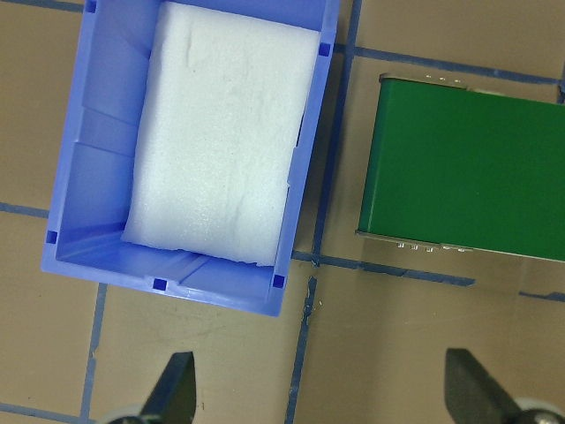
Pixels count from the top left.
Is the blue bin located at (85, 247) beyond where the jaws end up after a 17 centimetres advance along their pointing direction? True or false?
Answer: True.
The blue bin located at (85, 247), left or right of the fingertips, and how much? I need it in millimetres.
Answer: Best guess: 196 millimetres to the left.
